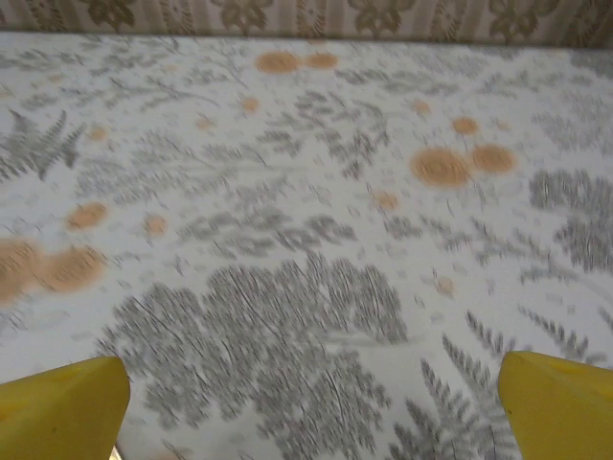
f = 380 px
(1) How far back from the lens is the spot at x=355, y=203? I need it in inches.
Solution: 9.6 inches.
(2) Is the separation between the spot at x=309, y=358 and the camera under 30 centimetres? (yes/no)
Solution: Yes.
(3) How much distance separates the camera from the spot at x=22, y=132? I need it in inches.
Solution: 11.0 inches.
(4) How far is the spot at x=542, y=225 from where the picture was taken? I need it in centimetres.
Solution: 23.4 centimetres.
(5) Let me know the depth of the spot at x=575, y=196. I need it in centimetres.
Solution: 24.9 centimetres.
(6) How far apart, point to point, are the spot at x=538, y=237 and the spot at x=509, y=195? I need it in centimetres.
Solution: 3.5 centimetres.
